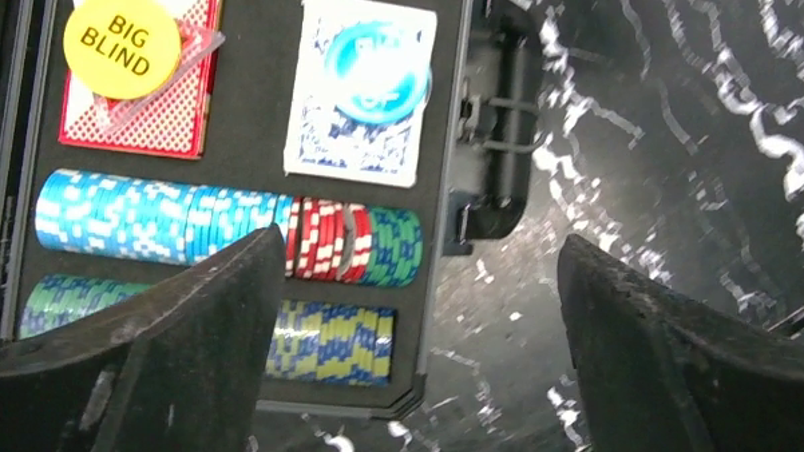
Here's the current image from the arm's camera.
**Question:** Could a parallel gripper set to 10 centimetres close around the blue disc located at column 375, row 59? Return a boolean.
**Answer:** true

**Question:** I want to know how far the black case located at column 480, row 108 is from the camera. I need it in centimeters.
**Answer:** 32.9

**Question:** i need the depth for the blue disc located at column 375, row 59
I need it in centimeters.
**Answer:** 27.5

